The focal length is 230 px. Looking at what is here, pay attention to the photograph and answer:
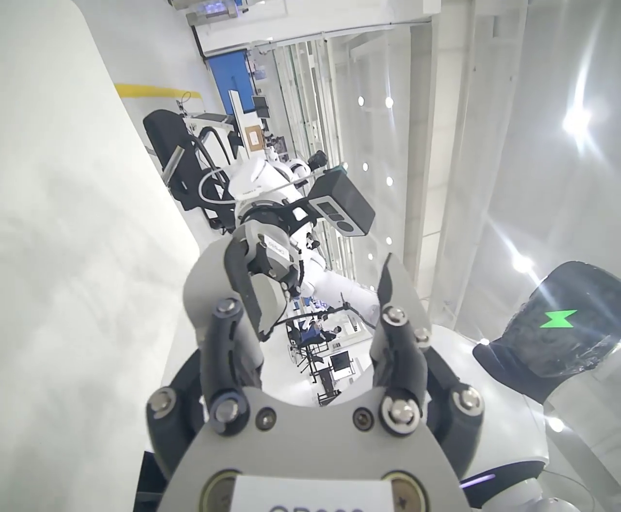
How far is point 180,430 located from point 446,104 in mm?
4589

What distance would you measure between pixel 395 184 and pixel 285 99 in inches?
130.67

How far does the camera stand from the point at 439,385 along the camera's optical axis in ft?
0.23

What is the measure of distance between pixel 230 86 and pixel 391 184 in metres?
3.89

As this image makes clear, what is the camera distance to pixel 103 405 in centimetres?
25.7

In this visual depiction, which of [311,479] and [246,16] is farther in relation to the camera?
[246,16]

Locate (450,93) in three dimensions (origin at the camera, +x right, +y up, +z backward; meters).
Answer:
(2.020, 2.463, -3.355)

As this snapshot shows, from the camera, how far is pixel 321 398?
565.5cm

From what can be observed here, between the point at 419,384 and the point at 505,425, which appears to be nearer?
the point at 419,384

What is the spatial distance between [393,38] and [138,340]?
17.538ft

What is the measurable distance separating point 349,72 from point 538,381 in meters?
6.24

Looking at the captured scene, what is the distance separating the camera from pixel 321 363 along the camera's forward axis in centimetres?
565.0

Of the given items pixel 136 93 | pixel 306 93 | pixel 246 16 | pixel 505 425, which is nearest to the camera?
pixel 505 425

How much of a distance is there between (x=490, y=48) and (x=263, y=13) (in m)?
3.61

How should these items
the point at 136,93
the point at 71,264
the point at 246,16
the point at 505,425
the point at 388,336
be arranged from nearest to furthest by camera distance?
the point at 388,336
the point at 71,264
the point at 505,425
the point at 136,93
the point at 246,16

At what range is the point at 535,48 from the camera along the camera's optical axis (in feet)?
7.28

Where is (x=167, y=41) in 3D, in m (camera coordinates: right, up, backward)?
(-1.974, 2.839, -2.833)

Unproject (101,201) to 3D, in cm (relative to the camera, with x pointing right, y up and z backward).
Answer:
(-34.2, 8.6, -35.1)

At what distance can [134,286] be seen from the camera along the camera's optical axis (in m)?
0.37

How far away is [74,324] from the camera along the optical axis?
25.4cm

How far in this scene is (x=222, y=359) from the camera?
0.07 meters

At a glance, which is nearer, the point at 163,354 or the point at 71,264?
the point at 71,264

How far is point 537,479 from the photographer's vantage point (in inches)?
12.35
